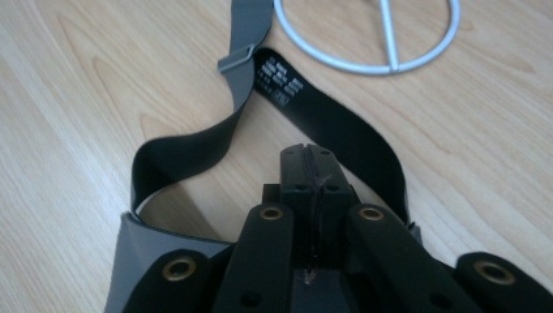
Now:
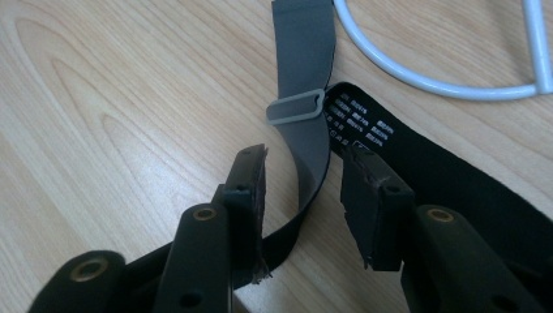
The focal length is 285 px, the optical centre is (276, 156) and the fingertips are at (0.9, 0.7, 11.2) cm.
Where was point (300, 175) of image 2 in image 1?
[235, 102]
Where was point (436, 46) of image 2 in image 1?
[337, 40]
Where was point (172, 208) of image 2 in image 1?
[139, 124]
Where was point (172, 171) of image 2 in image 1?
[143, 100]
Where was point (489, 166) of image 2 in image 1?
[363, 114]
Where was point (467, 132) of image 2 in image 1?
[350, 93]
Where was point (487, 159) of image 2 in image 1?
[361, 110]
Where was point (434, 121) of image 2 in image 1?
[330, 84]
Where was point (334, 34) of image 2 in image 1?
[271, 24]
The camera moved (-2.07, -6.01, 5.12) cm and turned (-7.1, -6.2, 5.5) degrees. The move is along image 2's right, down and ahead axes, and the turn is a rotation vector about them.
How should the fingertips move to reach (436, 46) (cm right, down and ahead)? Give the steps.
Match in image 1: (337, 40)
Lens distortion: small
With the camera's turn undone = (337, 40) rotated by (7.1, 6.2, -5.5) degrees = (361, -15)
Shift in x = 361 - 436 = -75 px
Pixels from centre = 361 - 276 = 85 px
Depth = (focal length * move right - pixels from centre * move ahead) / shift = (285 * (-2.07) - 85 * 5.12) / (-75) = (-589.95 - 435.2) / (-75) = -1025.15 / (-75) = 13.7 cm
Right of the camera = (x - centre x) * depth / focal length = (436 - 276) * 13.7 / 285 = 7.7 cm
Down from the camera = (y - centre y) * depth / focal length = (46 - 156) * 13.7 / 285 = -5.3 cm
Offset = (right, down, depth) - fingertips = (7.7, -5.3, 13.7) - (0.9, 0.7, 11.2) = (6.8, -6.0, 2.5) cm
Between the fingers? no
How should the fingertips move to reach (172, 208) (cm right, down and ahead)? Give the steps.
Match in image 1: (139, 124)
Lens distortion: small
With the camera's turn undone = (139, 124) rotated by (7.1, 6.2, -5.5) degrees = (169, 101)
Shift in y = 101 - 208 = -107 px
Pixels from centre = 101 - 156 = -55 px
Depth = (focal length * move down - pixels from centre * move ahead) / shift = (285 * (-6.01) - (-55) * 5.12) / (-107) = (-1712.85 - (-281.6)) / (-107) = -1431.25 / (-107) = 13.4 cm
Right of the camera = (x - centre x) * depth / focal length = (172 - 276) * 13.4 / 285 = -4.9 cm
Down from the camera = (y - centre y) * depth / focal length = (208 - 156) * 13.4 / 285 = 2.4 cm
Offset = (right, down, depth) - fingertips = (-4.9, 2.4, 13.4) - (0.9, 0.7, 11.2) = (-5.8, 1.7, 2.2) cm
Between the fingers? no
